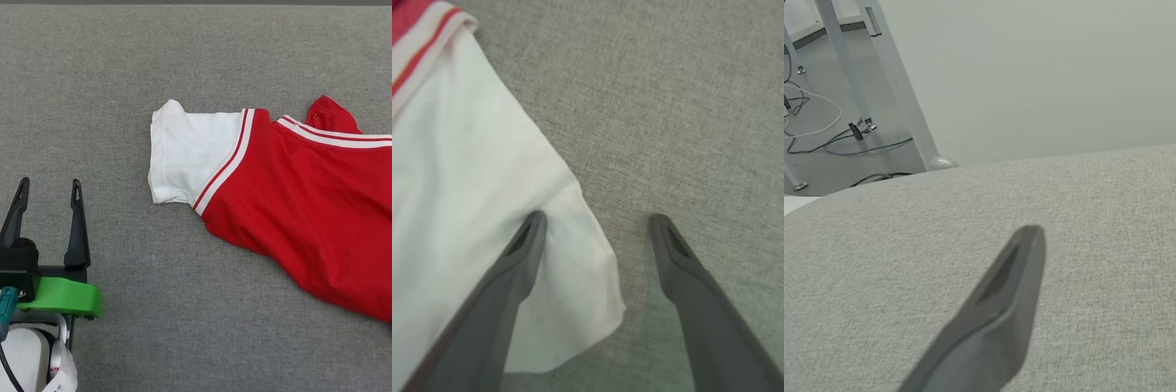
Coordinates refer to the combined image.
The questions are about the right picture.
Out of point (962, 134) and point (897, 275), the one further from the camera is point (962, 134).
From the viewpoint of this photo, point (990, 312) is 8.1 centimeters away.
How much farther point (1132, 157) is than point (831, 372) from the camera: 10.0 centimeters.
Of point (821, 306) and point (1034, 102), the one sitting further away is point (1034, 102).
The vector from point (821, 306) to point (1034, 102) has a length of 40.7 centimeters.
Point (831, 372) and point (990, 312) sit about 19.9 centimeters from each other.
The estimated distance from point (1132, 157) to point (962, 134) is 37.5 centimeters.
